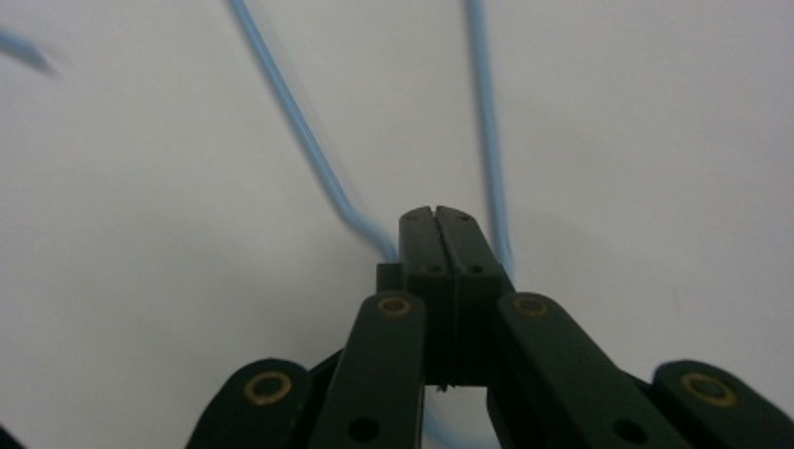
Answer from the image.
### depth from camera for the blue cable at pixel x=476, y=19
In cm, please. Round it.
17 cm

